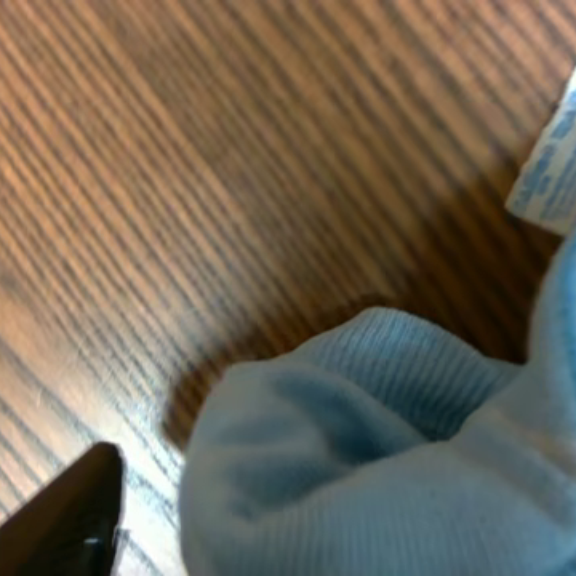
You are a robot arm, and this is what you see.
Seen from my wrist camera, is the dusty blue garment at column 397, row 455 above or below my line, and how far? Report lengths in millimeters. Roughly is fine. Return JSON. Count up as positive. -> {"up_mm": 14}
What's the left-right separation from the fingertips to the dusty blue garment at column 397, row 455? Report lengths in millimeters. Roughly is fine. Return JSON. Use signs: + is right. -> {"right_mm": 26}
